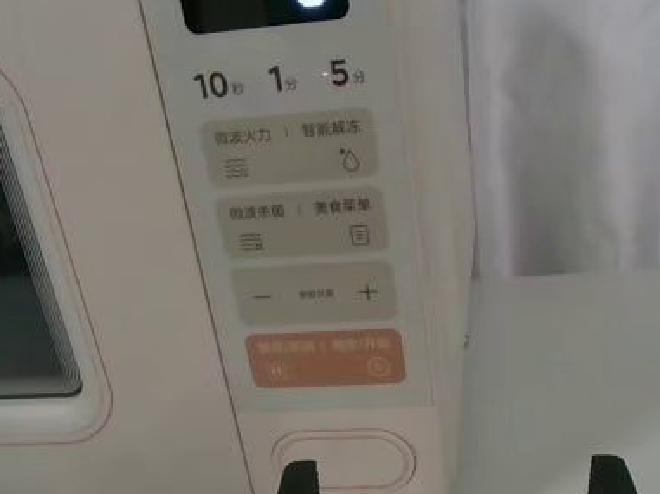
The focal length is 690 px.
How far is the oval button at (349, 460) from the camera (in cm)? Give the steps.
Actual size ≈ 5.6 cm
Endpoints: (274, 460), (414, 460)
Apparent size = 414 − 274 = 140 px
Depth = focal length × actual size / apparent size = 690 × 5.6 / 140 = 27.6 cm
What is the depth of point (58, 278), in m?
0.254
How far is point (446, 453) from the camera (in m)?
0.274
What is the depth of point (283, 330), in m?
0.248
